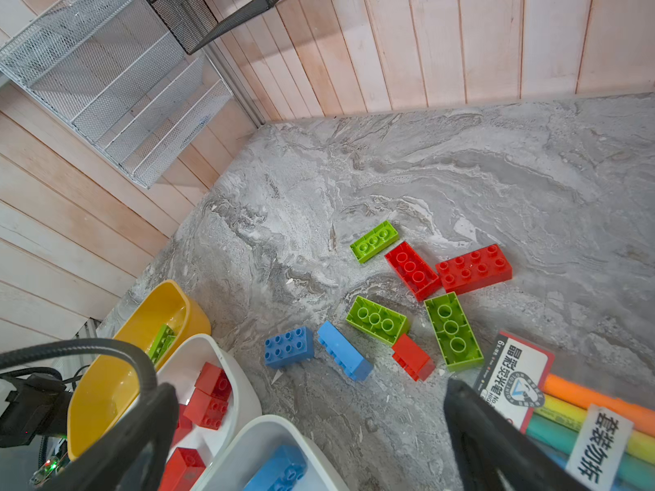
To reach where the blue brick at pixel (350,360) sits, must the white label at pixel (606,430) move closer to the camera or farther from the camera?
farther
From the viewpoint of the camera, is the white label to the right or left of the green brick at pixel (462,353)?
right
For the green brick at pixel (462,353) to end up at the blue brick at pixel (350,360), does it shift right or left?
left
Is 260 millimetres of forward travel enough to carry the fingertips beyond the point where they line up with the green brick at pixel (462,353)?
yes
